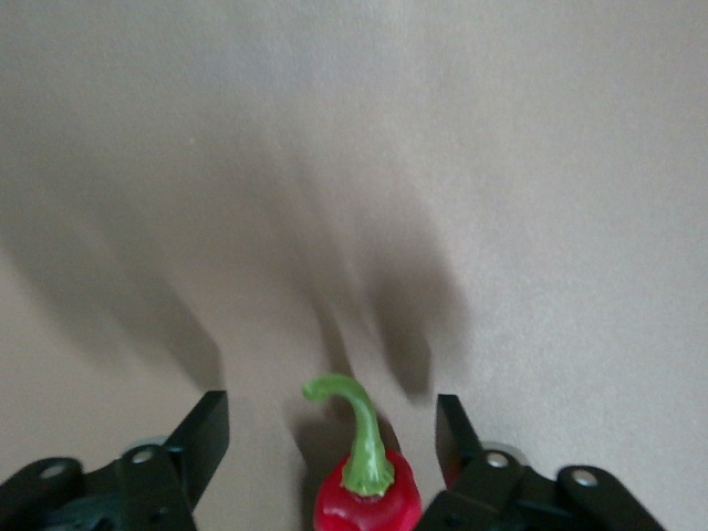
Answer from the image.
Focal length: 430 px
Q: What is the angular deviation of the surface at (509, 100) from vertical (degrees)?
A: 90 degrees.
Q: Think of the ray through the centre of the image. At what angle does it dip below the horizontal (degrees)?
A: 78 degrees.
